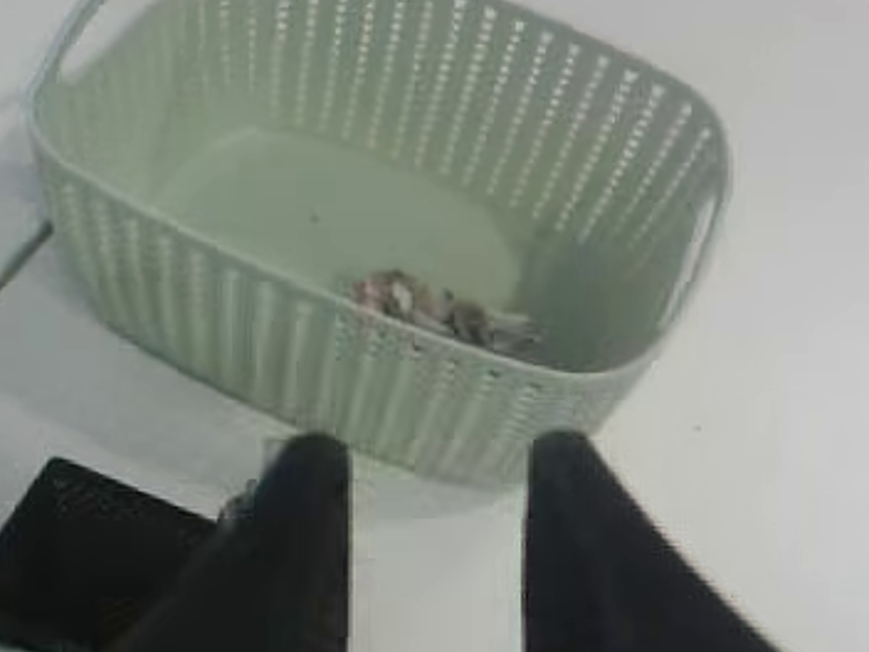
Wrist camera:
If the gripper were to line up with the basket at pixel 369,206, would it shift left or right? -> left
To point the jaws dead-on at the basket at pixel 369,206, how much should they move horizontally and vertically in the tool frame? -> left: 0.023 m, down: 0.103 m
